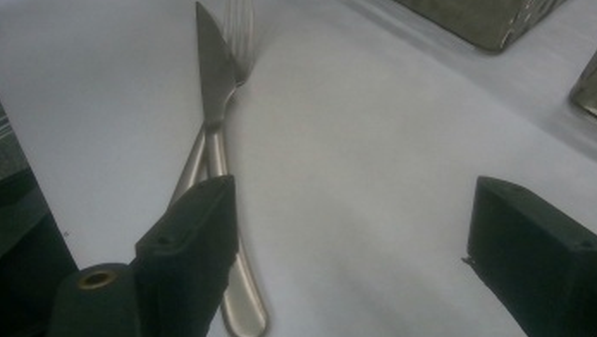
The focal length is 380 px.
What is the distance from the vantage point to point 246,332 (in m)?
0.153

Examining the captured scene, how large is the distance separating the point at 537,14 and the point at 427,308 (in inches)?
7.53

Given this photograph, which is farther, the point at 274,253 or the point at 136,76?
the point at 136,76

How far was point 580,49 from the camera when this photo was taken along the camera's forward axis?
21.7cm

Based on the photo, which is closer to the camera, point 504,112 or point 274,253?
point 274,253

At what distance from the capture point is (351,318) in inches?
6.07

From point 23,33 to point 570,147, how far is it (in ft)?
1.252

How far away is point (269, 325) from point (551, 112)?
183mm

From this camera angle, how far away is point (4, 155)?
1.133 m

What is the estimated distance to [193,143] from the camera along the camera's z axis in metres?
0.218

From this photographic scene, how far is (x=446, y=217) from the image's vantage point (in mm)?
172

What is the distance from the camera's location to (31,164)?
0.740 ft

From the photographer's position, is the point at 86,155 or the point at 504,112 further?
the point at 86,155

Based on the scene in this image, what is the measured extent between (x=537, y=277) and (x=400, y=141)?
13.2 centimetres

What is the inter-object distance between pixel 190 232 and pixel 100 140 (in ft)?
0.606

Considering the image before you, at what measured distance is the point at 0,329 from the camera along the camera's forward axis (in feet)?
0.734

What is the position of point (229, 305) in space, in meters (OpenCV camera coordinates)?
(-0.029, 0.058, 0.160)

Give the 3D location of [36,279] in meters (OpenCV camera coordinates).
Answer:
(-0.160, 0.068, 0.237)

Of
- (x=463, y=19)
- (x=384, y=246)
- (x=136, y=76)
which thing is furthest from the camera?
(x=136, y=76)

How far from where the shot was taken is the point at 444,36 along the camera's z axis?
0.782 feet

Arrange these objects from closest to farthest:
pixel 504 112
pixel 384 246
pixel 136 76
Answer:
pixel 384 246, pixel 504 112, pixel 136 76

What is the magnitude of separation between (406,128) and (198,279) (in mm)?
159

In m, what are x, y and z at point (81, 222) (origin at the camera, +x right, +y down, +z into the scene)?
(-0.112, 0.028, 0.199)
